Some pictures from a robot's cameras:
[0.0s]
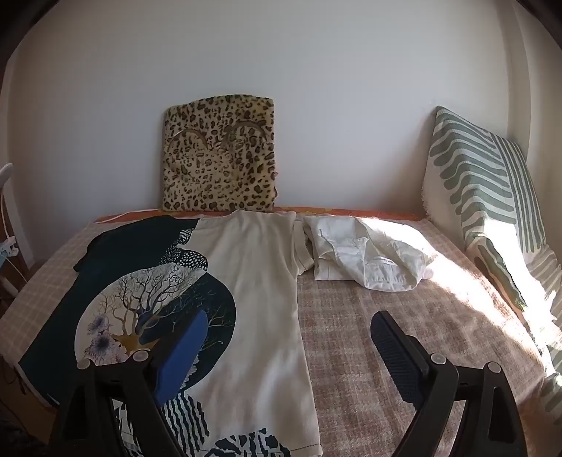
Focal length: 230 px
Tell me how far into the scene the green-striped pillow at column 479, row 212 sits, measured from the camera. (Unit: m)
Approximately 0.461 metres.
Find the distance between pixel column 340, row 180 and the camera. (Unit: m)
I'd say 0.740 metres.
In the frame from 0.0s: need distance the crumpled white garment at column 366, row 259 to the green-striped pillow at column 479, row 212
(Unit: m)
My estimate is 0.445 metres.
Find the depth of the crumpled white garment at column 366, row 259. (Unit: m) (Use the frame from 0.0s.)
It's 0.360 metres away.
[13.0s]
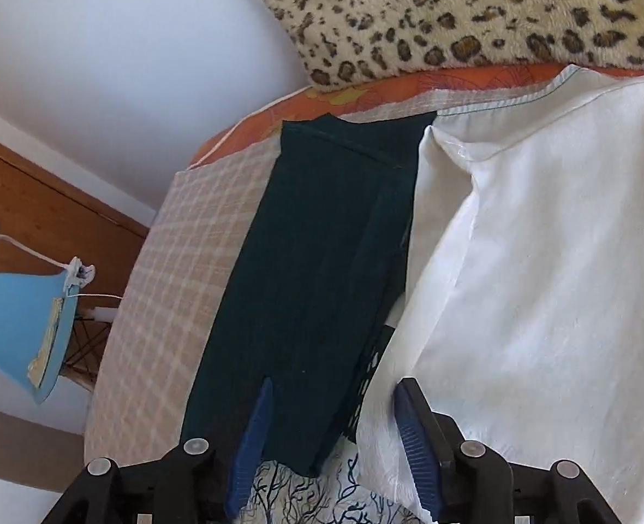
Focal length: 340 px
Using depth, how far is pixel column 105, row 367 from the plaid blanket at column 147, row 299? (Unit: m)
0.146 metres
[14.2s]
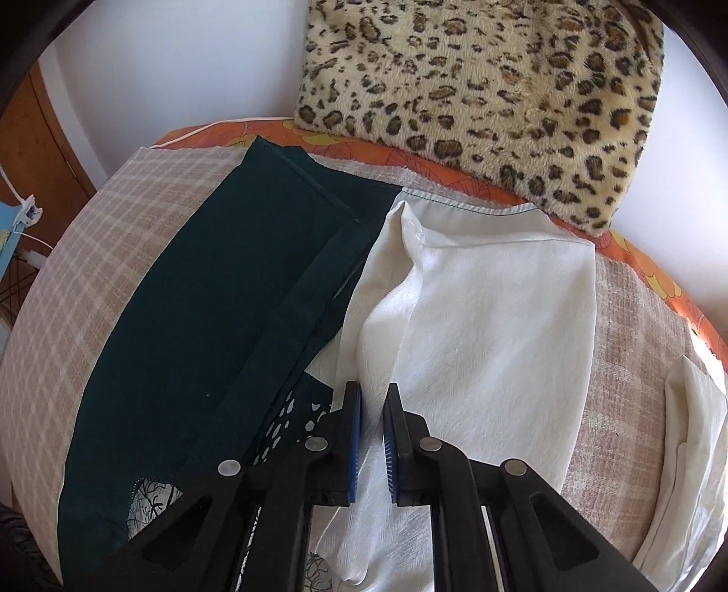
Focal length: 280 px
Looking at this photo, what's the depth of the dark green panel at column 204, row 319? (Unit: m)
The dark green panel at column 204, row 319 sits about 0.147 metres away.
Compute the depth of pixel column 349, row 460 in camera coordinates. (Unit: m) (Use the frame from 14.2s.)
It's about 0.071 metres away.
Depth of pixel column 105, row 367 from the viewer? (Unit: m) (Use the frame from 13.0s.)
Roughly 0.412 metres from the viewpoint.
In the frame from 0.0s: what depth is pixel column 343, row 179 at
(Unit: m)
About 0.739 metres.
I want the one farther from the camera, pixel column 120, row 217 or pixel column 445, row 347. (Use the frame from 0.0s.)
Pixel column 120, row 217 is the more distant one.
